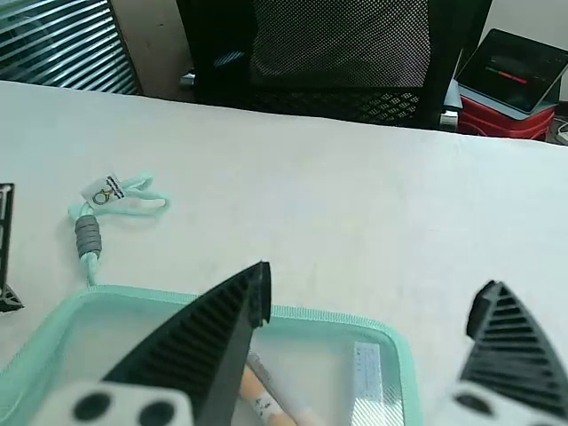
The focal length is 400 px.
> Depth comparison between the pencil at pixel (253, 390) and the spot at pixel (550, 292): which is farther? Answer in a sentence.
In terms of distance to the camera, between the pencil at pixel (253, 390) and the spot at pixel (550, 292) the larger belongs to the spot at pixel (550, 292).
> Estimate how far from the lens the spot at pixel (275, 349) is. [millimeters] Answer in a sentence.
The camera depth at the spot at pixel (275, 349) is 250 millimetres.
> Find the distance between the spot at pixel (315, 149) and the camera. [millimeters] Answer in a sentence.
In this image, the depth of the spot at pixel (315, 149) is roughly 410 millimetres.
